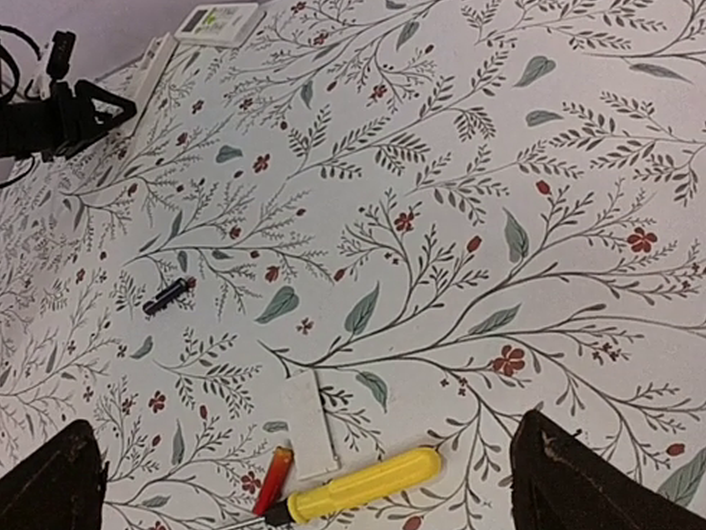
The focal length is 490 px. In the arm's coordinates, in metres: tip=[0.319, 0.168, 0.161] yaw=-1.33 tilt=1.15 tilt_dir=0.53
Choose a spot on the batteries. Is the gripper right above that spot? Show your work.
Batteries: pixel (170, 295)
Spot straight below the gripper: (479, 465)
Error right in the picture: about -0.210 m
Error up in the picture: about 0.142 m
Picture right, in the arm's axes = (cos(yaw), sin(yaw)) = (cos(-1.33), sin(-1.33)) = (0.238, -0.971)
Picture up, in the arm's axes = (-sin(yaw), cos(yaw)) = (0.971, 0.238)
Move = error right * picture right + error up * picture up = -0.210 * (0.238, -0.971) + 0.142 * (0.971, 0.238) = (0.088, 0.238) m
New position = tip + move = (0.319, 0.168) + (0.088, 0.238) = (0.407, 0.406) m
Distance to move = sqrt(0.088^2 + 0.238^2) = 0.254 m
Lined up (within 0.02 m)? 0.254 >= 0.02, so no
